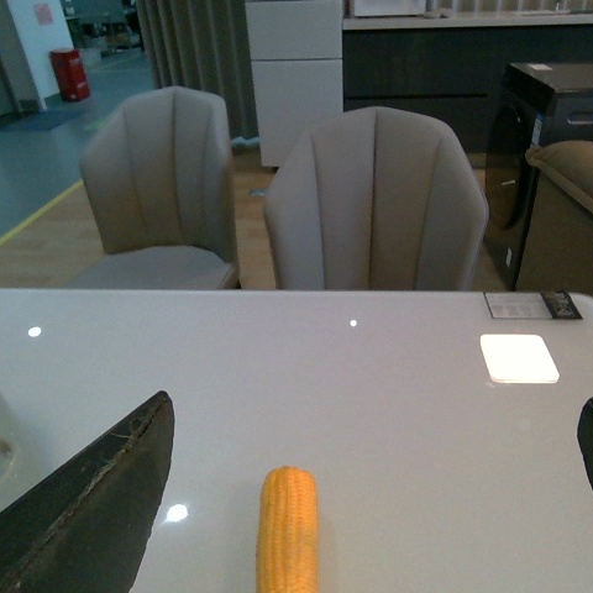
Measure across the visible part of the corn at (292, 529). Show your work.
True size ≈ 4.8 cm
Endpoints: (258, 529), (316, 529)
Apparent size = 316 - 258 = 58 px
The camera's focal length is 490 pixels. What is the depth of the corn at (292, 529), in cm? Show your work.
Depth = focal length · true size / apparent size = 490 · 4.8 / 58 = 40.6 cm
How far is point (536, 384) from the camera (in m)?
0.628
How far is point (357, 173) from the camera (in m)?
1.033
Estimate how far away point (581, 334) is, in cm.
71.6
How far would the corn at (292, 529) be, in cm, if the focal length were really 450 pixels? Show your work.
Depth = focal length · true size / apparent size = 450 · 4.8 / 58 = 37.2 cm
